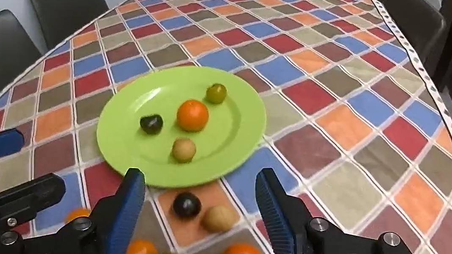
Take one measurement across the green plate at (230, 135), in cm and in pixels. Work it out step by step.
Physical span ≈ 21.4 cm
Edges: (99, 146), (264, 107)
Span in the image = sqrt((264 - 99)^2 + (146 - 107)^2) = 170 px
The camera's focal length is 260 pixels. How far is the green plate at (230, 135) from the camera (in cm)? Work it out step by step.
Depth = focal length * physical span / span in the image = 260 * 21.4 / 170 = 32.7 cm
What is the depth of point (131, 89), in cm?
38.9
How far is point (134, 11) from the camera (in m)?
0.734
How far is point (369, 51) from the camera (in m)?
0.474
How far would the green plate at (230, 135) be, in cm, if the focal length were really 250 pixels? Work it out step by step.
Depth = focal length * physical span / span in the image = 250 * 21.4 / 170 = 31.5 cm
